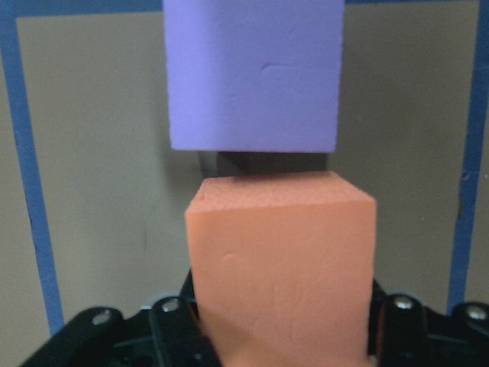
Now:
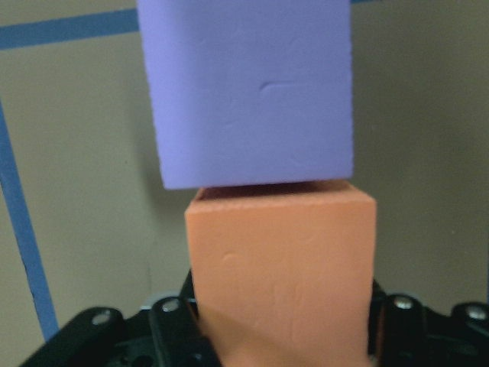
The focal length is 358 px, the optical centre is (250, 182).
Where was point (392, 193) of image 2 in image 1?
[372, 180]
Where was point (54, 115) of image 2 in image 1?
[71, 81]
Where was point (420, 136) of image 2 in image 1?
[401, 130]
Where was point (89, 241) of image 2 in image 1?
[92, 201]
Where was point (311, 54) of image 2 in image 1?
[308, 42]
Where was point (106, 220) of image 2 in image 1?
[110, 183]
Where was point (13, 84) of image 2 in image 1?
[35, 49]
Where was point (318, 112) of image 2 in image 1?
[310, 93]
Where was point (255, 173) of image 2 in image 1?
[251, 141]
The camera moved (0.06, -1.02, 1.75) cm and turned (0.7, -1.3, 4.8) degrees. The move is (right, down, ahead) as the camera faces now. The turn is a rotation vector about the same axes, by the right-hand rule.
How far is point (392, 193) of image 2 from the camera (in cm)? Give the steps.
Same point in image 1: (372, 180)
Lens distortion: small
Corrected for the turn = (372, 180) rotated by (-0.7, 1.3, -4.8) degrees = (381, 174)
Parallax in y = 174 − 193 = -19 px
Pixels from centre = 174 − 182 = -8 px
Depth = (focal length × move down − pixels from centre × move ahead) ÷ parallax = (358 × (-1.02) − (-8) × 1.75) ÷ (-19) = (-365.16 − (-14)) ÷ (-19) = -351.16 ÷ (-19) = 18.5 cm
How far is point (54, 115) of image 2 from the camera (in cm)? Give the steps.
Same point in image 1: (71, 81)
Lens distortion: small
Corrected for the turn = (71, 81) rotated by (-0.7, 1.3, -4.8) degrees = (74, 102)
Parallax in x = 74 − 54 = 20 px
Pixels from centre = 74 − 250 = -176 px
Depth = (focal length × move right − pixels from centre × move ahead) ÷ parallax = (358 × 0.06 − (-176) × 1.75) ÷ 20 = (21.48 − (-308)) ÷ 20 = 329.48 ÷ 20 = 16.5 cm
